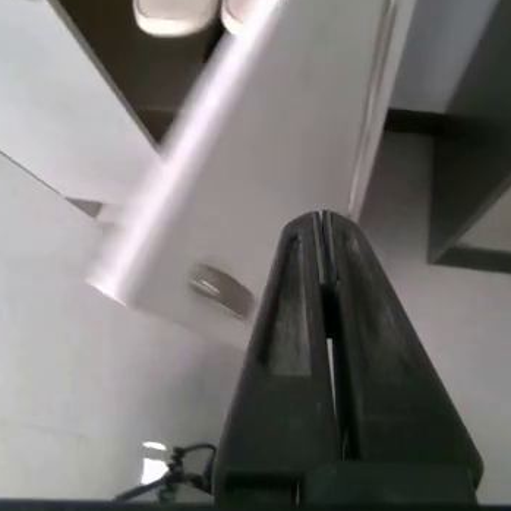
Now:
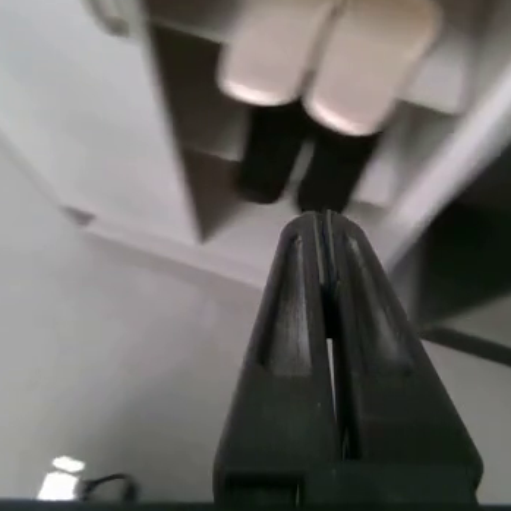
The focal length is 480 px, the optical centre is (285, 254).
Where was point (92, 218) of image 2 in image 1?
[101, 207]
